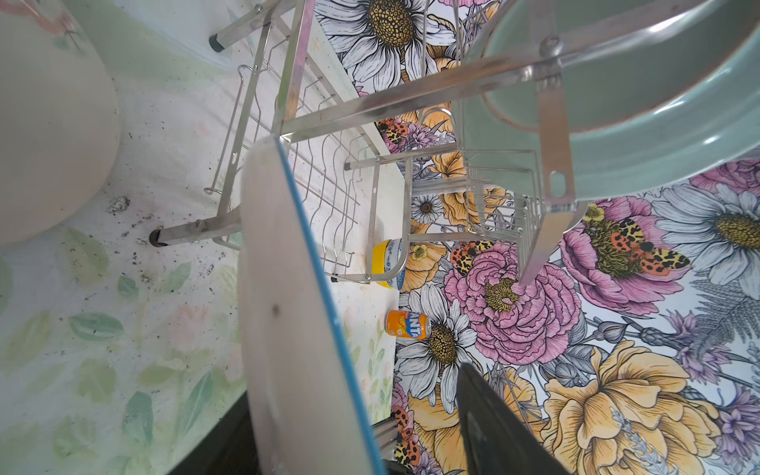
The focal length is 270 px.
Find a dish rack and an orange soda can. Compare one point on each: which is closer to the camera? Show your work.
Dish rack: at (320, 122), depth: about 18.8 cm
Orange soda can: at (405, 323), depth: about 70.7 cm
Compare the depths: 18.8 < 70.7
Answer: dish rack
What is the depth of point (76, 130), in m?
0.201
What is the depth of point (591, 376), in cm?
65.8
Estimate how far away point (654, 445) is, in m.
0.578
